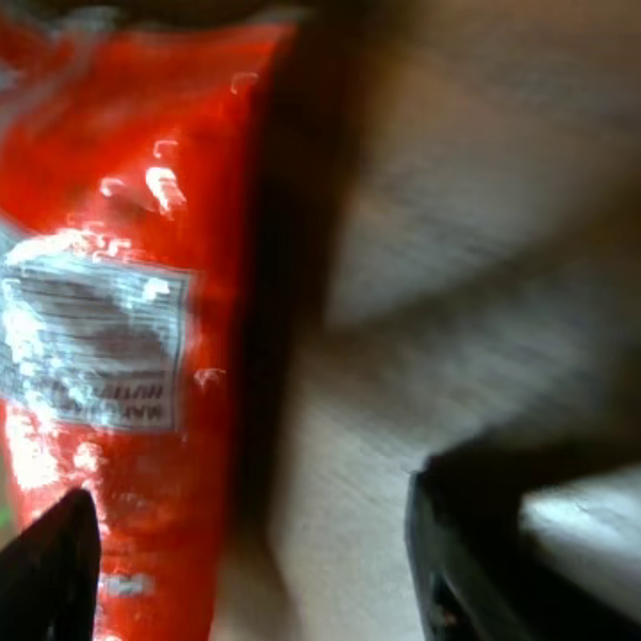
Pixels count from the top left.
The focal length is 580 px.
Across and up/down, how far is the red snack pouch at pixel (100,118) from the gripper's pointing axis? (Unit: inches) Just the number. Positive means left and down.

0.8, -2.5

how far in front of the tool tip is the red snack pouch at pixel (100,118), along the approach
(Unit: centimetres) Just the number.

1.8

